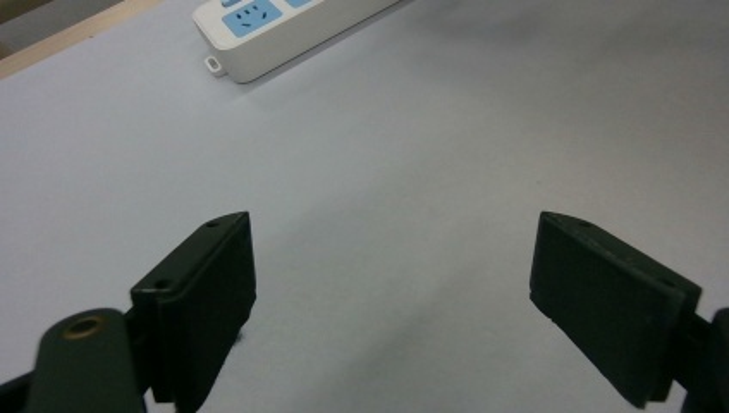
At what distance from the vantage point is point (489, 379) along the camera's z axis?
14.1cm

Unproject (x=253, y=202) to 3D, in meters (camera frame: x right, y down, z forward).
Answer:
(-0.061, -0.003, 0.203)

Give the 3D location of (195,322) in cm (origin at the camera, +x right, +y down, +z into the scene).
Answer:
(-3.2, 2.2, 7.0)

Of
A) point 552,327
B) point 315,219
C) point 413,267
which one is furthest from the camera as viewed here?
point 315,219

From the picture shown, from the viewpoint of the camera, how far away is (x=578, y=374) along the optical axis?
0.138 meters

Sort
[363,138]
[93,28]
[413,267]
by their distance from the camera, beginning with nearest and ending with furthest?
[413,267], [363,138], [93,28]

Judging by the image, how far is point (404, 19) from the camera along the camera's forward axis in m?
0.269

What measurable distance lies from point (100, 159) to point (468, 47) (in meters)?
0.251

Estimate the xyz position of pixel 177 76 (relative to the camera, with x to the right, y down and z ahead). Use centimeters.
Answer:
(-14.0, -9.7, 27.7)

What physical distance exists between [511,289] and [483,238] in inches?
1.02

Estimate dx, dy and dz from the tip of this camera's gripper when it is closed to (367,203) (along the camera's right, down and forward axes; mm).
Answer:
(-8, -9, 78)

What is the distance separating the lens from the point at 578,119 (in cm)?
19.9

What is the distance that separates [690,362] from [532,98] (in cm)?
17.7

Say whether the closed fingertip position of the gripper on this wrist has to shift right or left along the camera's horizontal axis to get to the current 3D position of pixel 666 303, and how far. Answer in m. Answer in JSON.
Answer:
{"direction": "right", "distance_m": 0.041}

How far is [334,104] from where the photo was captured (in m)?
0.234

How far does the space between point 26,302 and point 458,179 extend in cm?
23.2

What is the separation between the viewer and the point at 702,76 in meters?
0.201

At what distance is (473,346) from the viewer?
148mm

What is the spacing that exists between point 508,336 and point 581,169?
0.303ft

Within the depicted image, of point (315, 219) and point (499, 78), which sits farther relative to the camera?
point (499, 78)

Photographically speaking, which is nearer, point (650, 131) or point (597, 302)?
point (597, 302)

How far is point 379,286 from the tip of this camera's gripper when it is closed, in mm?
61

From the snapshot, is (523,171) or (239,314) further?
(523,171)

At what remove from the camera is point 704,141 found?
18.0 centimetres

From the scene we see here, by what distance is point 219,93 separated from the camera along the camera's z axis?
0.258 meters

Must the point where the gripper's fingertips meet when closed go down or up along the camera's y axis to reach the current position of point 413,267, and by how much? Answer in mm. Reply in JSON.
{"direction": "down", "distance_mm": 20}

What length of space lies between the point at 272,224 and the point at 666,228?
18.2 centimetres
